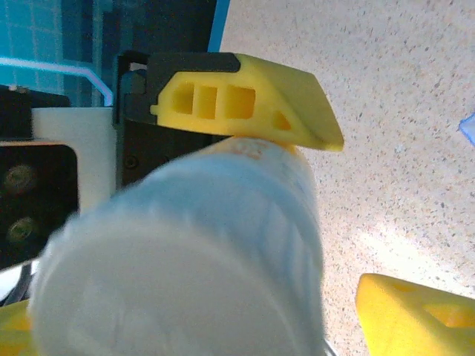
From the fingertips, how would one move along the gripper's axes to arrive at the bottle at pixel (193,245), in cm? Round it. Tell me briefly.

To get to the bottle at pixel (193,245): 1 centimeter left, 5 centimeters up and 4 centimeters back.

